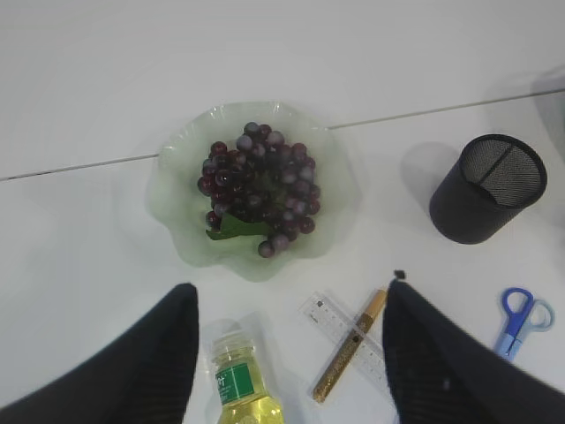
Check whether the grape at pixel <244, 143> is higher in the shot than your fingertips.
Yes.
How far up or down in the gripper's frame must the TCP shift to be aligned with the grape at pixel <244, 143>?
Down 4.3 cm.
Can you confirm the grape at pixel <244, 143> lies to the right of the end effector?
No.
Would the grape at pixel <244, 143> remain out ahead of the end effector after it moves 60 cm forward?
No.
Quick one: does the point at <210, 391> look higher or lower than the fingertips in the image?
Lower.
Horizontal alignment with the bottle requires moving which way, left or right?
Left.
